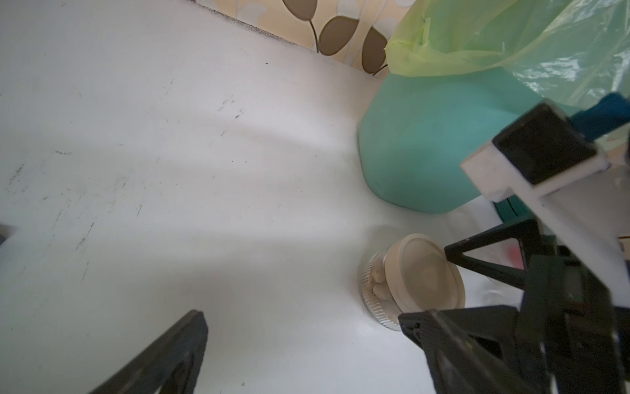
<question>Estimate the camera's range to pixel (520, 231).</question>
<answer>19.3cm</answer>
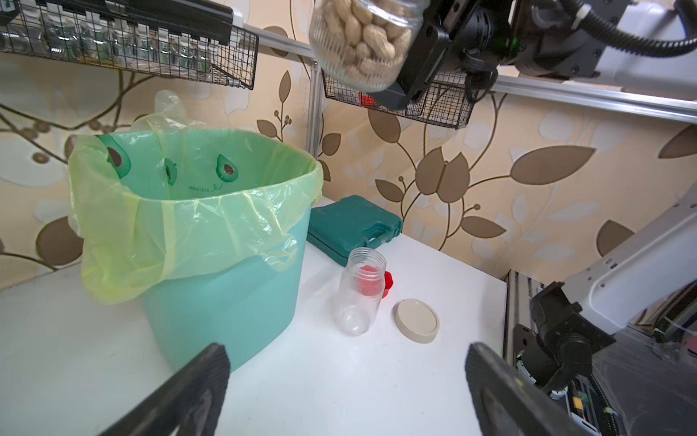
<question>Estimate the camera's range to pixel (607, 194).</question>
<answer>52.5cm</answer>
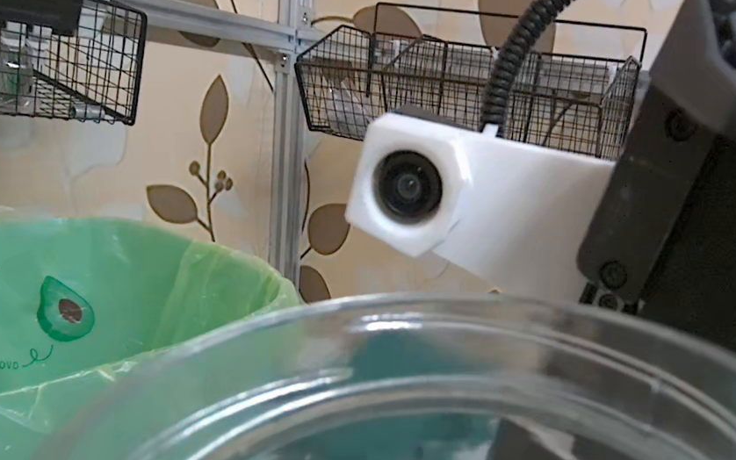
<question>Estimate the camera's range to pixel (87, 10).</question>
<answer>48.2cm</answer>
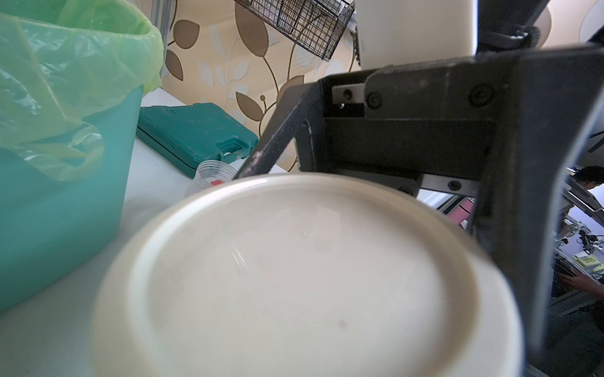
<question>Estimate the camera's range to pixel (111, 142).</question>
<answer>18.5cm</answer>
